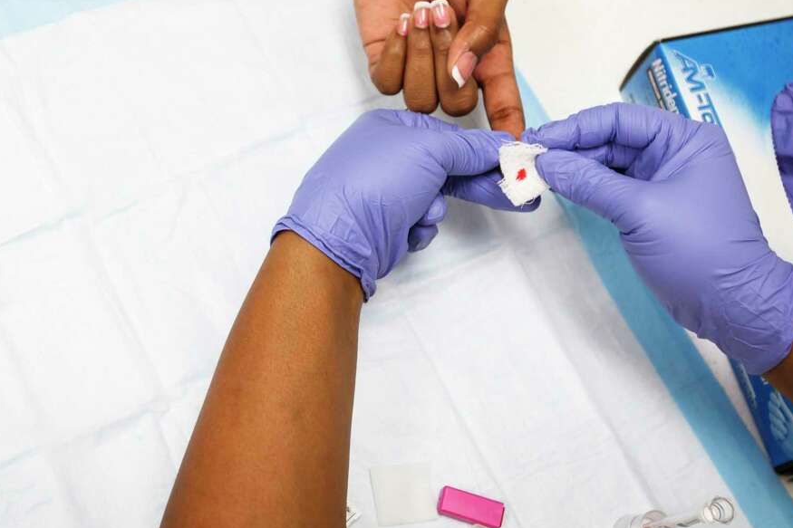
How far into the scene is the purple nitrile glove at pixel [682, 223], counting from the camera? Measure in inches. 19.2 in
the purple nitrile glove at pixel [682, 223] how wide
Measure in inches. 3.2 in
